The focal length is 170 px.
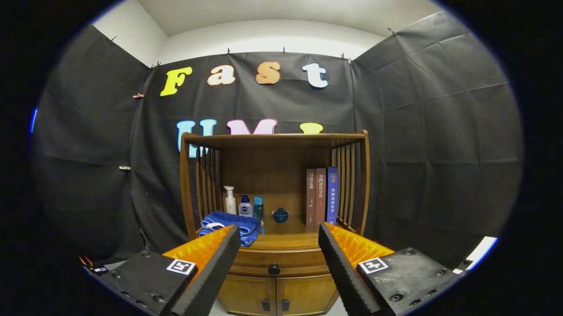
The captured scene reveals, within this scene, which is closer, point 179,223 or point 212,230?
point 212,230

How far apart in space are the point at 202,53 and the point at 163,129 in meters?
0.946

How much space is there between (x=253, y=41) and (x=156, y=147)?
144.6 centimetres

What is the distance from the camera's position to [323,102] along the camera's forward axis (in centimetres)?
121.1

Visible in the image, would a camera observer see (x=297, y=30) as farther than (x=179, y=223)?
Yes

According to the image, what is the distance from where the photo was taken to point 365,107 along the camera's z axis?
112.7 cm

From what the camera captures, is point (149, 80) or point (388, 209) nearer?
point (388, 209)

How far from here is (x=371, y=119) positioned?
1.075 metres

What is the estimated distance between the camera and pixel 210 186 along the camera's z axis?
0.629 m

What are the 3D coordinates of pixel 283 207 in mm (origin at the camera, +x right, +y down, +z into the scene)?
(8, 267, 772)

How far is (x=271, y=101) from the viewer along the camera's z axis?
1.186 m

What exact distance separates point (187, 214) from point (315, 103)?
45.69 inches

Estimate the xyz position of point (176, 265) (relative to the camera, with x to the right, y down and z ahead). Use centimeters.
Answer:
(-5.7, 6.7, 6.0)

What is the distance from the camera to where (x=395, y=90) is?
85.6 centimetres

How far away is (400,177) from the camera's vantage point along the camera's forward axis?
0.818 meters

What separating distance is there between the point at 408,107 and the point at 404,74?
11.20 inches

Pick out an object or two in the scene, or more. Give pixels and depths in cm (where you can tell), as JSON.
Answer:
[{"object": "small round dark-blue lidded pot", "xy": [280, 215], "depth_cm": 65.9}, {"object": "drawer", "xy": [281, 262], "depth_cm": 43.6}, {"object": "folded blue towel", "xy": [229, 222]}, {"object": "countertop", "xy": [283, 238], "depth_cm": 52.6}]

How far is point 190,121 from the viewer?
109.9 cm
